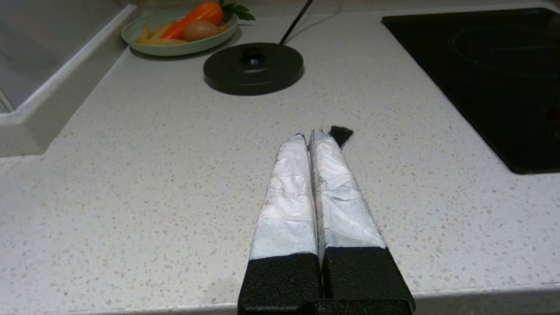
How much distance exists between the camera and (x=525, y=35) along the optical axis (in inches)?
19.49

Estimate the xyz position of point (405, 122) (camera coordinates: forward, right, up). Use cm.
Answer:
(33.9, 13.2, 3.6)

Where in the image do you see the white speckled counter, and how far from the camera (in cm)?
(132,176), 29.4 cm

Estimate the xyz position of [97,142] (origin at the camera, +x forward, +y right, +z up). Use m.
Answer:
(0.336, -0.192, 0.016)

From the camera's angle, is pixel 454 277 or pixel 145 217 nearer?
pixel 454 277

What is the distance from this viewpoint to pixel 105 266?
0.223m

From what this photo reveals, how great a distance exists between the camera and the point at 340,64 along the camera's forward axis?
45.4 cm

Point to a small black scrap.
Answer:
(340, 133)

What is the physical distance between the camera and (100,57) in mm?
446

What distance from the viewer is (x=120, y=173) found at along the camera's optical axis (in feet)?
0.979

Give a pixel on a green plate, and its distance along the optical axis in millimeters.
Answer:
(155,50), 478 millimeters

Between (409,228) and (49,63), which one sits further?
(49,63)

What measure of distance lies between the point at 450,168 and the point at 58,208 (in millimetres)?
339

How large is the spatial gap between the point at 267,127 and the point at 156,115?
0.134 meters

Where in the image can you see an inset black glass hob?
[507, 78]

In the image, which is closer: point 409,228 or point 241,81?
point 409,228

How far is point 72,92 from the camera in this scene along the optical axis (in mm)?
383

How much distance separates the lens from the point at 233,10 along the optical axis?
0.571m

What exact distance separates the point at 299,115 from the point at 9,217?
281 mm

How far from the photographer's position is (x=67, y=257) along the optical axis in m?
0.230

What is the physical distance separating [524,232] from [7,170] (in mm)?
450
